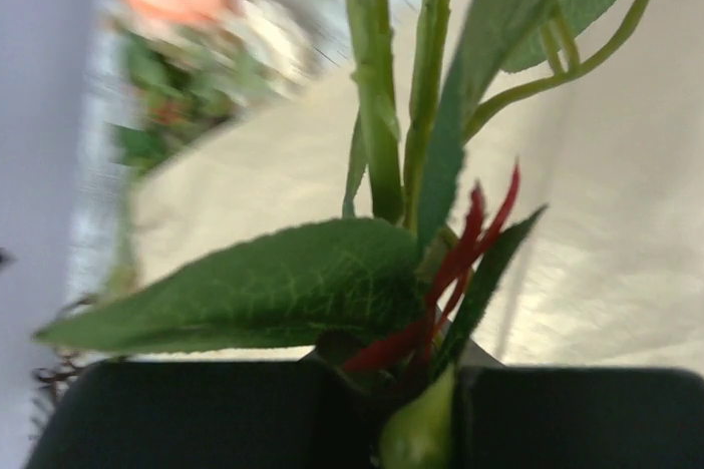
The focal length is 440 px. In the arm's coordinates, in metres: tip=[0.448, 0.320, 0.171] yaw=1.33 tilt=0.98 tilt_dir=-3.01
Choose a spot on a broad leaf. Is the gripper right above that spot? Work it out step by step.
Broad leaf: at (256, 289)
Spot straight below the gripper: (517, 262)
Error right in the image ~ 0.012 m (measured in the arm's xy plane; from this camera angle, the point appears left of the landing spot)
Error up in the image ~ 0.008 m (measured in the arm's xy plane; from this camera angle, the point appears below the landing spot)
Image right, in the arm's axes = (cos(yaw), sin(yaw)) = (cos(1.33), sin(1.33)) = (0.238, 0.971)
Image up, in the arm's axes = (-sin(yaw), cos(yaw)) = (-0.971, 0.238)
Move = error right * image right + error up * image up = 0.012 * (0.238, 0.971) + 0.008 * (-0.971, 0.238) = (-0.005, 0.014) m
New position = tip + move = (0.448, 0.320) + (-0.005, 0.014) = (0.443, 0.334) m
Length of the move = sqrt((-0.005)**2 + 0.014**2) = 0.015 m
Lined up (within 0.02 m)? 0.015 < 0.02, so yes
